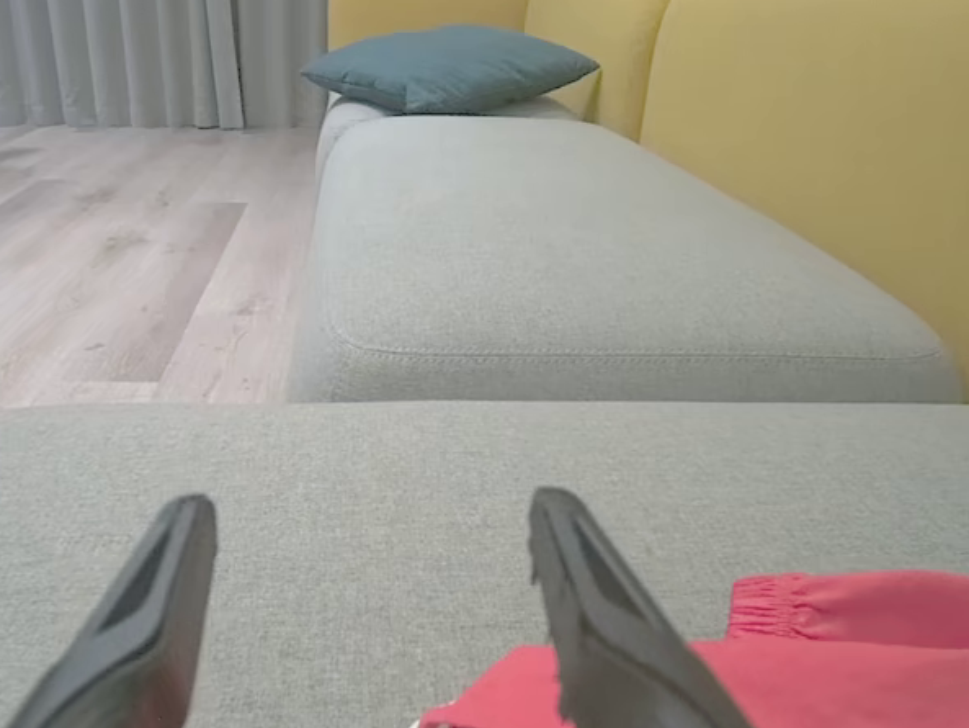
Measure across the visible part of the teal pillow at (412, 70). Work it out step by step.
True size ≈ 65.0 cm
Opposite edges: (303, 70), (597, 70)
Apparent size = 597 − 303 = 294 px
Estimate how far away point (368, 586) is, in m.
0.313
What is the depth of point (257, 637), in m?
0.290
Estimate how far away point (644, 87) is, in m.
1.537
